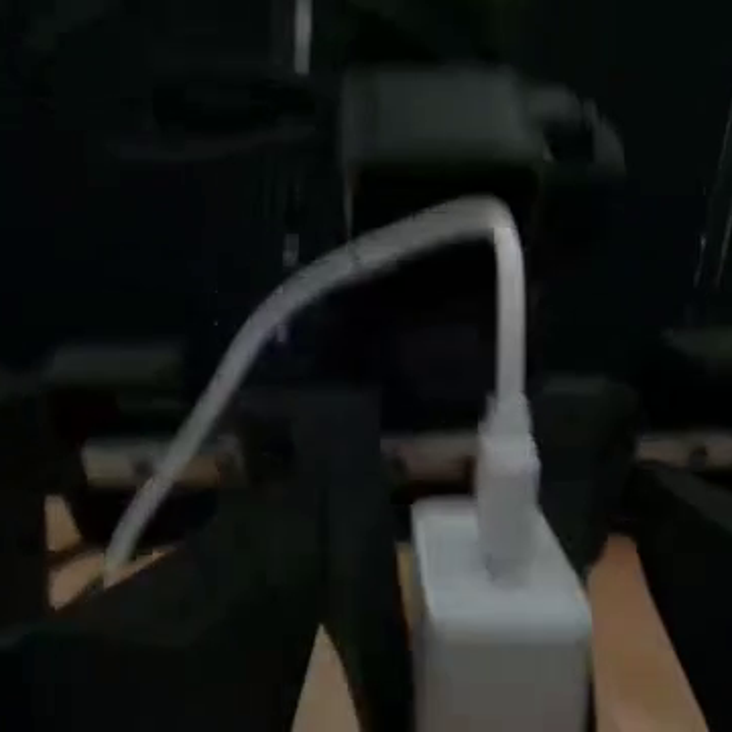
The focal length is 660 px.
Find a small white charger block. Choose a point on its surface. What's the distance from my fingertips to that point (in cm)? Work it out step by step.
Where the fingertips would meet: pixel (479, 487), depth ≈ 11.0 cm
Small white charger block: pixel (505, 627), depth ≈ 8.9 cm
Forward = object depth - fingertip depth = 8.9 - 11.0 = -2.1 cm
Right of the fingertips ≈ 0.2 cm
Down from the fingertips ≈ 1.5 cm
Straight-line distance = √(forward² + right² + down²) = √((-2.1)² + 0.2² + 1.5²) = 2.6 cm
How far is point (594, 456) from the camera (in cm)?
16.3
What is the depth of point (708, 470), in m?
0.186
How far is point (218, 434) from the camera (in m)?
0.165
